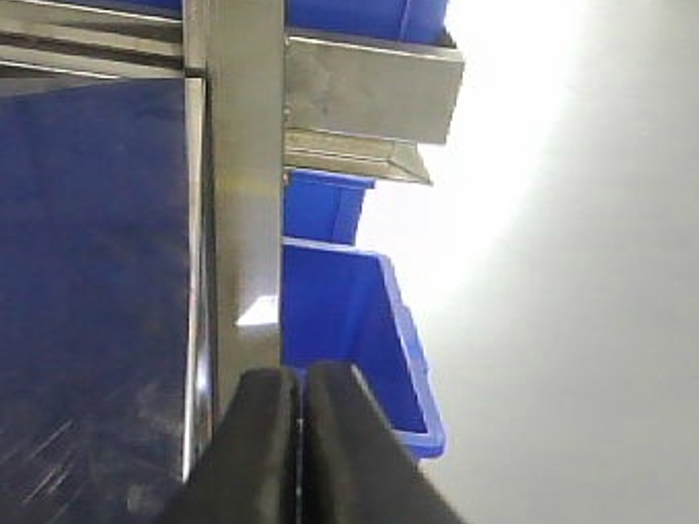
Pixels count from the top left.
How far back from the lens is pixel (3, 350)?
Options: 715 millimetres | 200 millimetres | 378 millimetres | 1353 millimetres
378 millimetres
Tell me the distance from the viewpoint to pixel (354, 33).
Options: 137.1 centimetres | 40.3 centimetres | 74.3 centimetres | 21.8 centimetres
74.3 centimetres
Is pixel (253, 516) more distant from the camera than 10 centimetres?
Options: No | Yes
No
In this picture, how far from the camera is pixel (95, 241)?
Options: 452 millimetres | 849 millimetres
452 millimetres
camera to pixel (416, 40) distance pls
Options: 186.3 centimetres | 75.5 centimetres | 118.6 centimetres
75.5 centimetres
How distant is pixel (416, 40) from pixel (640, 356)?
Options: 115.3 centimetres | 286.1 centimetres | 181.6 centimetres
115.3 centimetres
